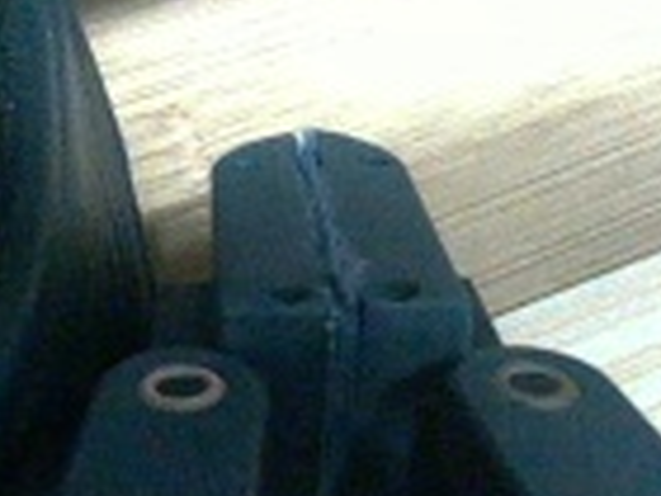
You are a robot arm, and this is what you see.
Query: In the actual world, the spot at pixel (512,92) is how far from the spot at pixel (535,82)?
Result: 0.4cm
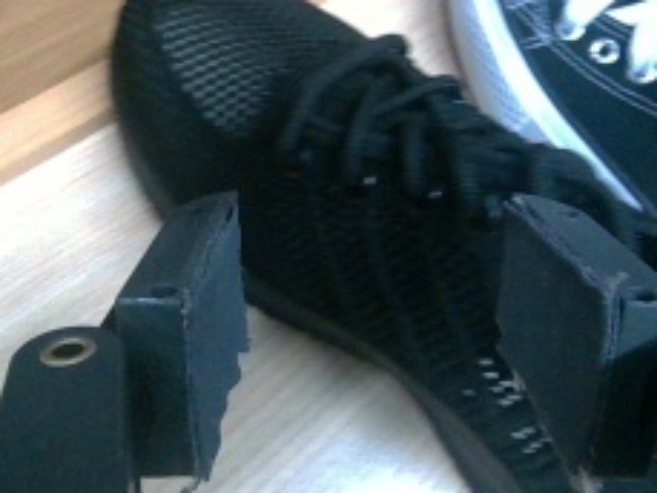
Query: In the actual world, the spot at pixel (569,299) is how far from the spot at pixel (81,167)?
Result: 19.8cm
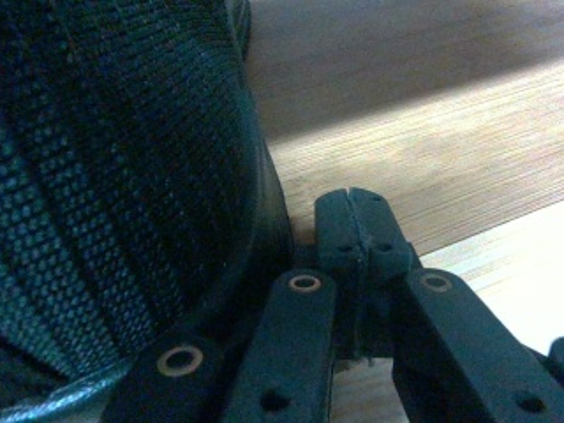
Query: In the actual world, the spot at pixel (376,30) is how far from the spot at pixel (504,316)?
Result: 13.6cm
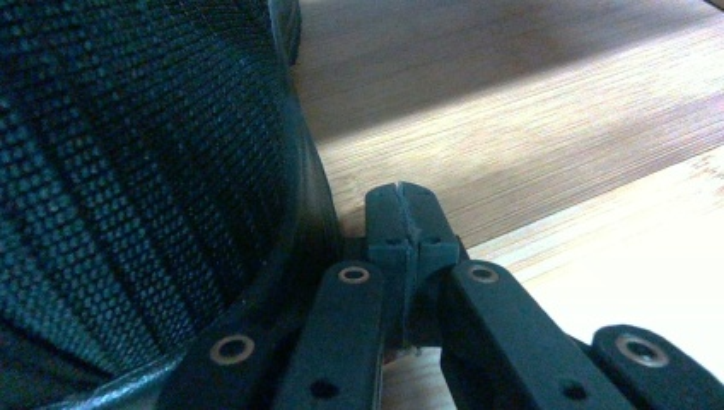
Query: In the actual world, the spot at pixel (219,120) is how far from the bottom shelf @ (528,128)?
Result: 11.8cm
